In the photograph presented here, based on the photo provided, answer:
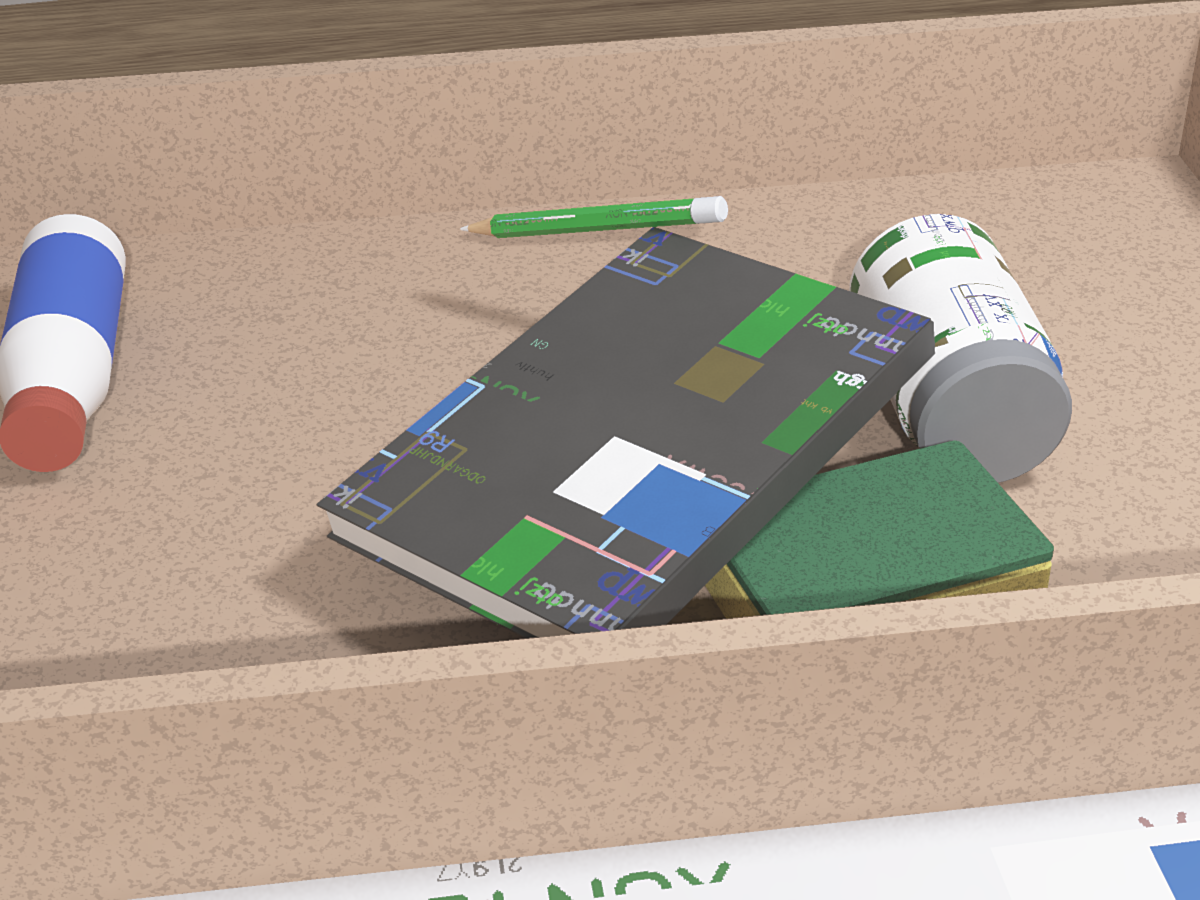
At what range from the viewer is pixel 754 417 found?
0.65m

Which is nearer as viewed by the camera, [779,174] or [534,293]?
[534,293]

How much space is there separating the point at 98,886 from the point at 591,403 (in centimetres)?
23.1

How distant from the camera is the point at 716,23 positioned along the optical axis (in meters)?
2.88

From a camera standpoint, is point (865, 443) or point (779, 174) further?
point (779, 174)

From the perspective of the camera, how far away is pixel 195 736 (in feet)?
1.74

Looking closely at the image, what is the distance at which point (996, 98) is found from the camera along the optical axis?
88.5cm

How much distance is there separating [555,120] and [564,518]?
29.0 cm

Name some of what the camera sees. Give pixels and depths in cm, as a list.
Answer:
- pencil (603, 218): 75.7 cm
- sponge (887, 539): 64.1 cm

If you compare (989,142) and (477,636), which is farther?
(989,142)

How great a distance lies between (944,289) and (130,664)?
0.32 metres

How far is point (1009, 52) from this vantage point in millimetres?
872

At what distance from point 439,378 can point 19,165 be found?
0.22 m

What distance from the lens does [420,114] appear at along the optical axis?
2.801ft

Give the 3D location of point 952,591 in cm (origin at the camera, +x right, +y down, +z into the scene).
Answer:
(11.5, 4.6, 63.0)

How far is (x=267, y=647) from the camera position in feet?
2.13

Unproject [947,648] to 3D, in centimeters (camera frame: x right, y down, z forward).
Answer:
(9.8, 5.6, 54.7)

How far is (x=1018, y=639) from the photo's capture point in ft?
1.80
